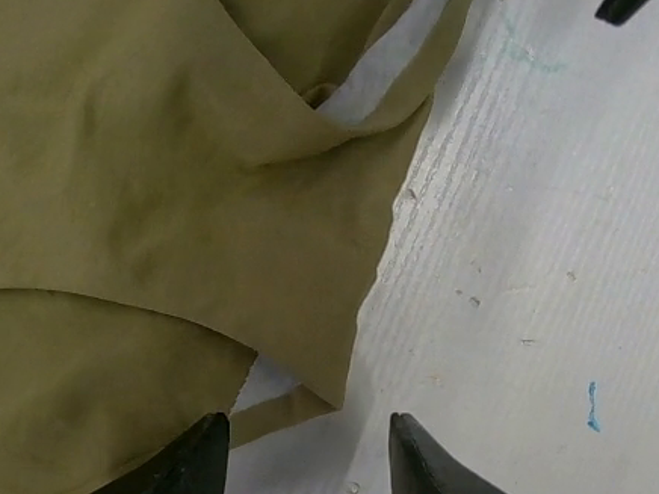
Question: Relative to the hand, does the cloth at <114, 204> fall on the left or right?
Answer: That's left.

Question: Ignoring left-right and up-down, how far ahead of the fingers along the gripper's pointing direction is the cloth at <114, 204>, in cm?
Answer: 4.0 cm ahead.

